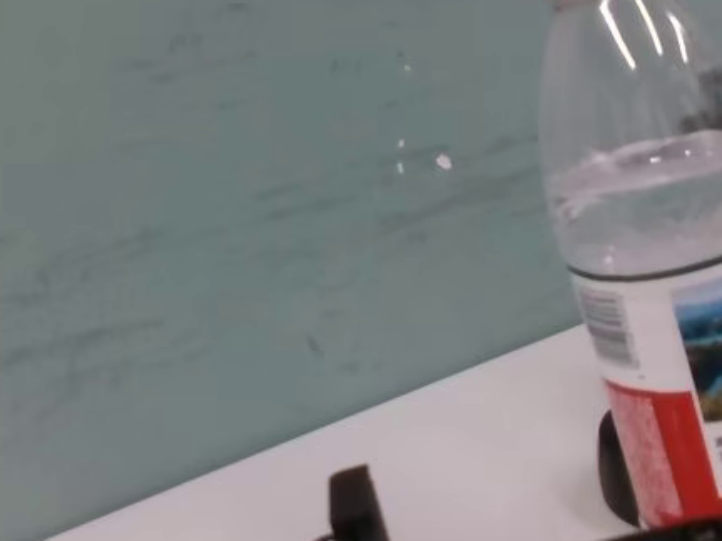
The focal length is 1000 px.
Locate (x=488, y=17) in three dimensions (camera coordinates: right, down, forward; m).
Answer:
(0.073, -0.144, 0.574)

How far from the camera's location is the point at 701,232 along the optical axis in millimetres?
278

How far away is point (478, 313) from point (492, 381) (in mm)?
47

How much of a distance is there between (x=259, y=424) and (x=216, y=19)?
0.746 ft

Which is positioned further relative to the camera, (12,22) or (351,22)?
(351,22)

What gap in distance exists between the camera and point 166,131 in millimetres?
533

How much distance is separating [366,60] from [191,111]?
0.334ft

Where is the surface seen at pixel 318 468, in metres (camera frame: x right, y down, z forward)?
(-0.023, 0.105, 0.533)

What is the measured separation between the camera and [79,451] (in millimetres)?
548

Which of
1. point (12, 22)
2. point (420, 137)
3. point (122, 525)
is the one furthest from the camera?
point (420, 137)

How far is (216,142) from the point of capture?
54.2 cm

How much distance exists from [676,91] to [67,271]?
35.1 centimetres

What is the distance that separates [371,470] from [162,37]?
0.249 meters

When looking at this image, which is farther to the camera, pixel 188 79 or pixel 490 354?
pixel 490 354

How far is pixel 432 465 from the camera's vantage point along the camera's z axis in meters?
0.498

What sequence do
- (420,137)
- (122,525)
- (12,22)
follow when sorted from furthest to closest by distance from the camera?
(420,137)
(122,525)
(12,22)

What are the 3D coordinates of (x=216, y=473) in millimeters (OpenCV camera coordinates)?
(-81, 114, 564)

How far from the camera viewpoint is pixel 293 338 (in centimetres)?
57.2

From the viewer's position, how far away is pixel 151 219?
1.766ft

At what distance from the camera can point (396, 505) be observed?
0.471 m

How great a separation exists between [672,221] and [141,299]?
13.24 inches

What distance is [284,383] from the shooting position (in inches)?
22.64

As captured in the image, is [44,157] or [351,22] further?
[351,22]
